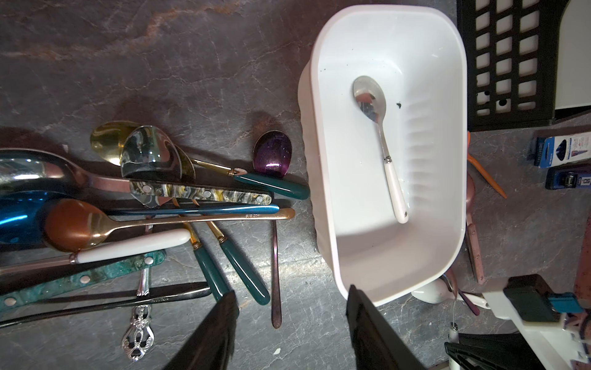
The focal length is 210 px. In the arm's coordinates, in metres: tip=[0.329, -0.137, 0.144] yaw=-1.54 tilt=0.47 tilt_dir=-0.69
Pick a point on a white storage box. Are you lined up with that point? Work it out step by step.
White storage box: pixel (397, 44)
Going straight down, the gripper lands at: (255, 223)
Error right in the picture ≈ 0.150 m
Error up in the picture ≈ 0.171 m
Picture right, in the arm's axes = (cos(yaw), sin(yaw)) = (cos(-1.54), sin(-1.54)) = (0.031, -1.000)
Picture up, in the arm's axes = (-sin(yaw), cos(yaw)) = (1.000, 0.031)
Move = error right · picture right + error up · picture up = 0.150 · (0.031, -1.000) + 0.171 · (1.000, 0.031) = (0.176, -0.145) m
Goal = tip + move = (0.329, -0.137) + (0.176, -0.145) = (0.505, -0.282) m
Length of the move = √(0.176² + (-0.145)²) = 0.228 m
Lined up (within 0.02 m)? 0.228 ≥ 0.02, so no
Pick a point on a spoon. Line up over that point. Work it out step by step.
Spoon: pixel (368, 93)
Going straight down, the gripper lands at: (255, 223)
Error right in the picture ≈ 0.129 m
Error up in the picture ≈ 0.128 m
Picture right, in the arm's axes = (cos(yaw), sin(yaw)) = (cos(-1.54), sin(-1.54)) = (0.031, -1.000)
Picture up, in the arm's axes = (-sin(yaw), cos(yaw)) = (1.000, 0.031)
Move = error right · picture right + error up · picture up = 0.129 · (0.031, -1.000) + 0.128 · (1.000, 0.031) = (0.132, -0.125) m
Goal = tip + move = (0.329, -0.137) + (0.132, -0.125) = (0.461, -0.262) m
Length of the move = √(0.132² + (-0.125)²) = 0.182 m
Already lined up (within 0.02 m)? 0.182 ≥ 0.02, so no
